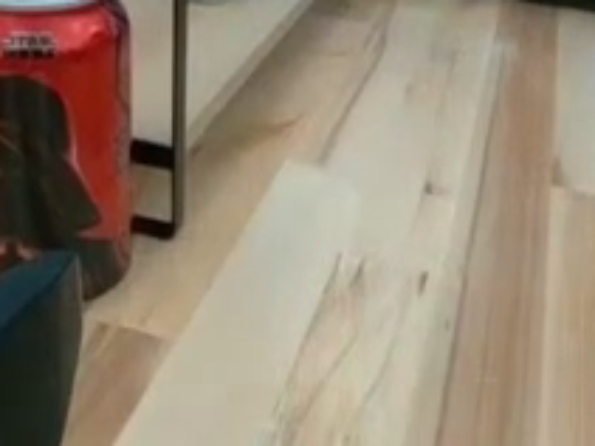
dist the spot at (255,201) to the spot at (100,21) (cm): 14.9
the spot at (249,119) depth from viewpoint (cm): 48.6
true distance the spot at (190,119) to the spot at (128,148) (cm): 6.1
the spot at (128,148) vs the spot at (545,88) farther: spot at (545,88)
